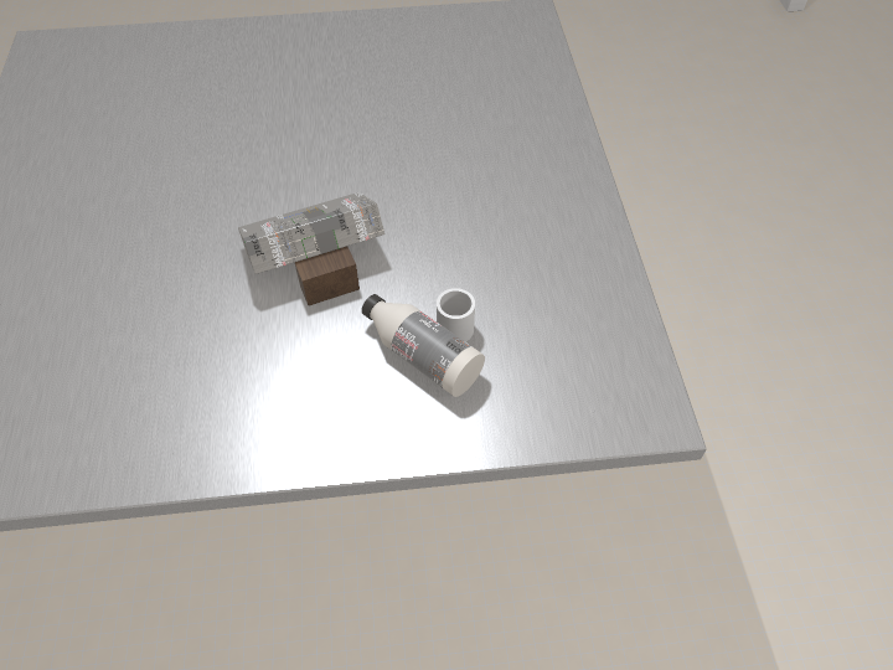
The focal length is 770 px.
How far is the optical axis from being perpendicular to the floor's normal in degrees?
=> 54
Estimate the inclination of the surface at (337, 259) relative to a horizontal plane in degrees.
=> 0
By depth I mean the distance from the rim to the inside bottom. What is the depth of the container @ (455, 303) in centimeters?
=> 4.7
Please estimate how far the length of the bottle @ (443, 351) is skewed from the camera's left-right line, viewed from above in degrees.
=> 41
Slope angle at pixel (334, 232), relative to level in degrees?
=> 57
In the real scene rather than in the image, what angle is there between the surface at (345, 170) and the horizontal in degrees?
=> 0
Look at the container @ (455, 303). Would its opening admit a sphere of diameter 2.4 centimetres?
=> Yes.
